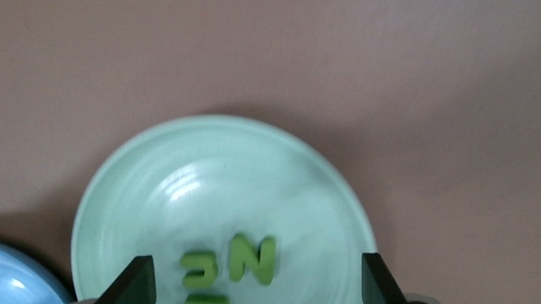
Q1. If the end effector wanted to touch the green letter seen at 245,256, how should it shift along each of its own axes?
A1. Move the gripper 0.01 m to the left, 0.03 m down and 0.07 m forward.

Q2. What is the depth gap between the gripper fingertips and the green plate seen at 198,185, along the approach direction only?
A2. Still 0.08 m.

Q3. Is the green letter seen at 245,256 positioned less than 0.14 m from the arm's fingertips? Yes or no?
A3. Yes.

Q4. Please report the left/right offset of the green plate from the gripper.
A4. Maybe 0.04 m to the left.

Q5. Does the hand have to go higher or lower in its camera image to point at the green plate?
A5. Head up to aim at the green plate.

